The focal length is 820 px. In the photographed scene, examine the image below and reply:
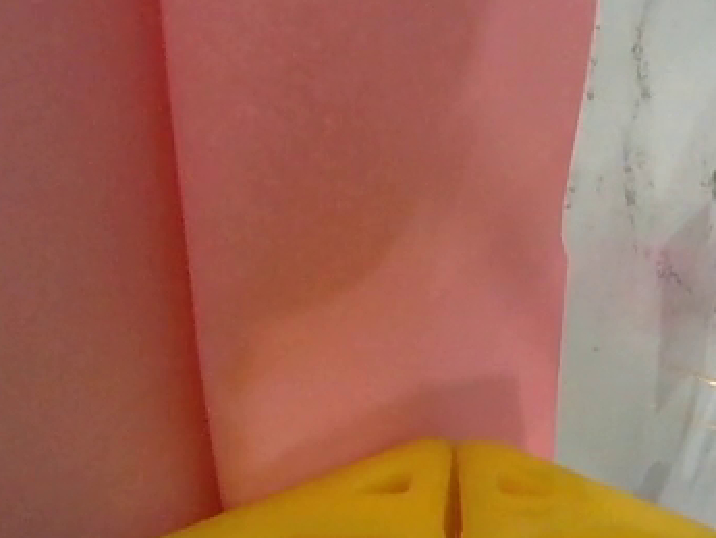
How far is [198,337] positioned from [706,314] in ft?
0.547

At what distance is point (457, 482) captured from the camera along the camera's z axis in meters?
0.080

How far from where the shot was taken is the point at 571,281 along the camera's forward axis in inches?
5.13

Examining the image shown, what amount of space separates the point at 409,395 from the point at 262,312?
2.4cm

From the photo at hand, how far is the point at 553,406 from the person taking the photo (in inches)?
4.44

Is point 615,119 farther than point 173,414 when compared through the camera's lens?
Yes

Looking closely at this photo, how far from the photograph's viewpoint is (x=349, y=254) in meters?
0.077

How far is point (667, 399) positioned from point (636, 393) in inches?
0.98

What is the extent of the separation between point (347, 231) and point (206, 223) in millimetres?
14

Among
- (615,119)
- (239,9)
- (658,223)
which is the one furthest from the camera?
(658,223)

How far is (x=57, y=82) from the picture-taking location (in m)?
0.057

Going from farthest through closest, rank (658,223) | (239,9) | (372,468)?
(658,223)
(372,468)
(239,9)

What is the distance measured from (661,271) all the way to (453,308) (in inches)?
3.64

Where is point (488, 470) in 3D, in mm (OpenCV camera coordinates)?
(13, 20, 81)

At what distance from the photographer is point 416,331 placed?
0.283 feet

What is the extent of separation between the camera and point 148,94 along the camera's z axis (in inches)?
2.45

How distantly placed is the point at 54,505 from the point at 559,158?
66 mm

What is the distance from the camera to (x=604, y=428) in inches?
6.23

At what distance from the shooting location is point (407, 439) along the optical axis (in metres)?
0.090

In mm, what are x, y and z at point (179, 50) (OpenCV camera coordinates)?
(-13, -16, 61)

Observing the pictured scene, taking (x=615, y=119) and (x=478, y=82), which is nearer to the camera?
(x=478, y=82)

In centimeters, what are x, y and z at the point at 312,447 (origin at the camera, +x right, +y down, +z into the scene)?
(-0.4, 1.7, 8.0)

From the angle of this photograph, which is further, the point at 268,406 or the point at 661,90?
the point at 661,90
